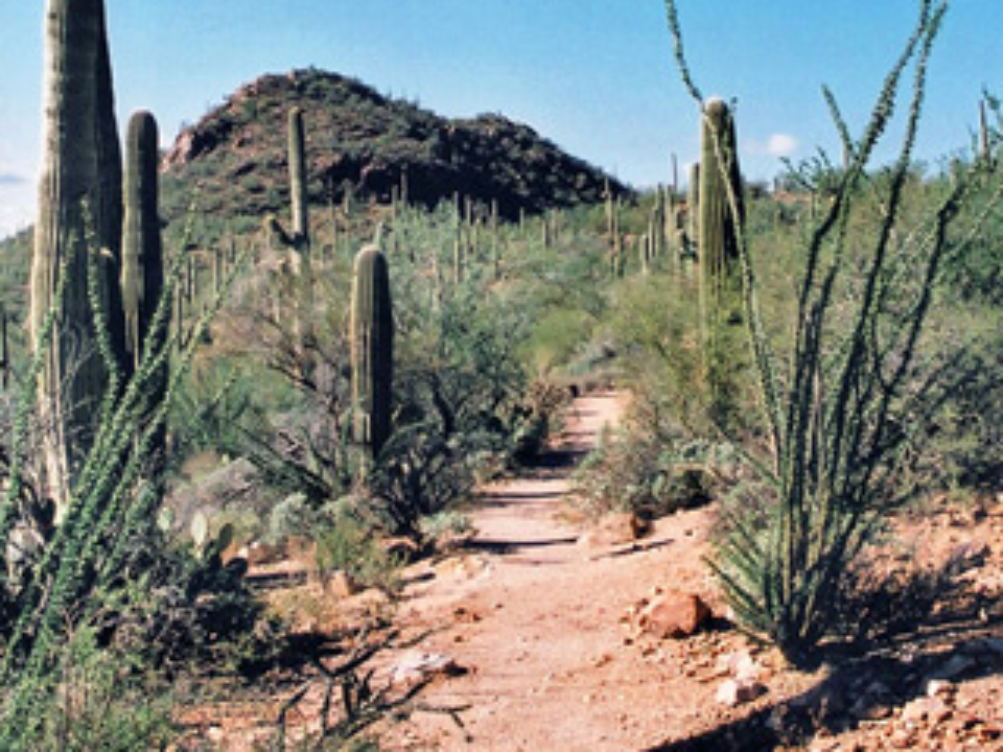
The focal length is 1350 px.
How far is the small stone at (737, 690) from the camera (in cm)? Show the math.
Edges: (716, 692), (764, 692)
Real size ~ 22.9 cm
Apparent size = 764 - 716 = 48 px
Depth = focal length * real size / apparent size = 1350 * 22.9 / 48 = 644.1 cm
